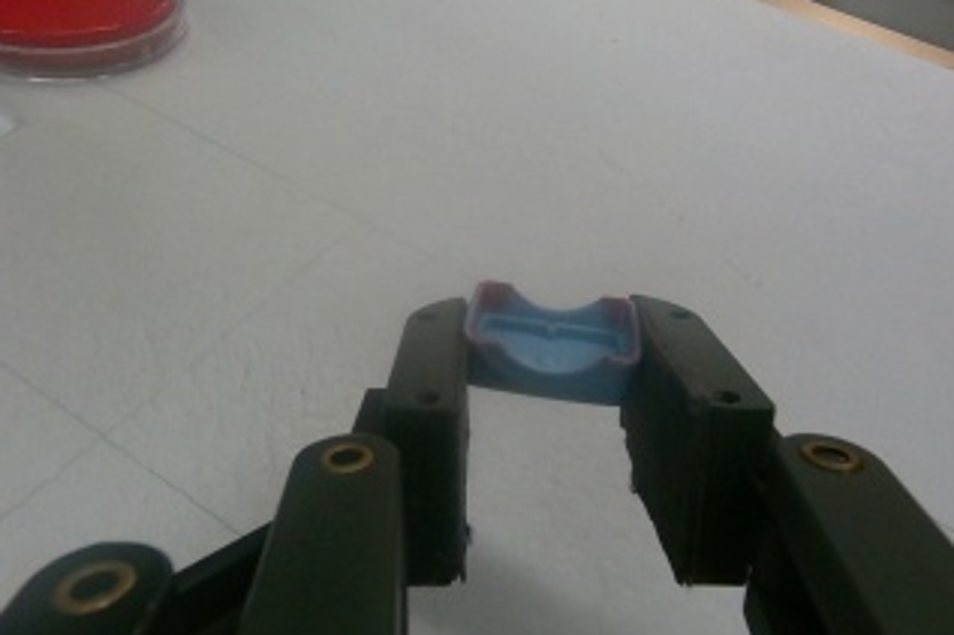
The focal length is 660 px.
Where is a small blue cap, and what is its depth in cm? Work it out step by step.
Position in the image: (552, 344)
Endpoints: (463, 332), (639, 355)
Size in the image = √((639 − 463)² + (355 − 332)²) = 177 px
True size ≈ 2.3 cm
Depth = focal length × true size ÷ size in the image = 660 × 2.3 ÷ 177 = 8.6 cm
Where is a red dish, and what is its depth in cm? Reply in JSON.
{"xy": [55, 7], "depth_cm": 22.6}
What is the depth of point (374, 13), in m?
0.287
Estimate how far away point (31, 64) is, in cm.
21.5
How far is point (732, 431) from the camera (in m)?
0.070
